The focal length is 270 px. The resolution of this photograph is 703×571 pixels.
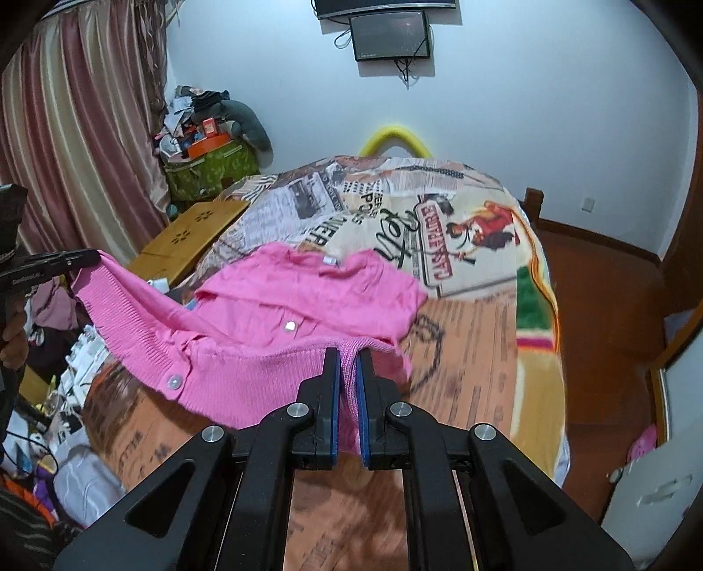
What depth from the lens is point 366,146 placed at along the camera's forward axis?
146.2 centimetres

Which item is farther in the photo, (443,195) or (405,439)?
(443,195)

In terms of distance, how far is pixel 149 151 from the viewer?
1.421 m

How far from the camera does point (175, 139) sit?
1.477 m

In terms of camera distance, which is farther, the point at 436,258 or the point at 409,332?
the point at 436,258

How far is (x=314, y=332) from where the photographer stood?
1.237ft

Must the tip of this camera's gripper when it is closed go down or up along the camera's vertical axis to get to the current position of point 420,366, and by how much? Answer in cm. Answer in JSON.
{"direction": "down", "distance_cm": 6.3}

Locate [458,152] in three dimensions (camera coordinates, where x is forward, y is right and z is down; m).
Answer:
(1.308, 0.661, -0.798)

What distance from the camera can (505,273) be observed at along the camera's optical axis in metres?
0.428

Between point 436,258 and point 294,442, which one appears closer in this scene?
point 294,442

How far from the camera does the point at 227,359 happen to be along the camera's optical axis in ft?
0.493

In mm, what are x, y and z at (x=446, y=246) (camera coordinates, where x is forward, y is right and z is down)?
(544, 220, -96)

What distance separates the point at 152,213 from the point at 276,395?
77.32 inches

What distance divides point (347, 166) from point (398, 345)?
0.655m

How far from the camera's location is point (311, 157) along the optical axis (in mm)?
1658

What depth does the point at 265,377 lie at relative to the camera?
14.9 centimetres

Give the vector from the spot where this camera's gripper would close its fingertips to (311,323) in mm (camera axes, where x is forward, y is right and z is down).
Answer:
(264, -48, 10)

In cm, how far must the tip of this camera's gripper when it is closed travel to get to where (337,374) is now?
2.8

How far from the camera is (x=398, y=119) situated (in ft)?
4.260

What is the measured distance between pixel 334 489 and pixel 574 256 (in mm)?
1767

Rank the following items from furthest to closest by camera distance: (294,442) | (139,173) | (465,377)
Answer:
(139,173) > (465,377) > (294,442)

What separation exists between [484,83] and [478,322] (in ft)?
4.500

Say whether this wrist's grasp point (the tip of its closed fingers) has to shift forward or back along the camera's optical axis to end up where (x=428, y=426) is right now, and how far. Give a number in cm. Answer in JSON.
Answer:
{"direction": "back", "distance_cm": 6.1}

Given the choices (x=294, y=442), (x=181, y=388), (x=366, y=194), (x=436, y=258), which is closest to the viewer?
(x=294, y=442)

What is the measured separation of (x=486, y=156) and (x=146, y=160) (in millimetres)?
2258

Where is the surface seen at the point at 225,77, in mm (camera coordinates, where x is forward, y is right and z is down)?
(1342, -835, -1520)

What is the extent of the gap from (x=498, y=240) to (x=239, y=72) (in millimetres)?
1910
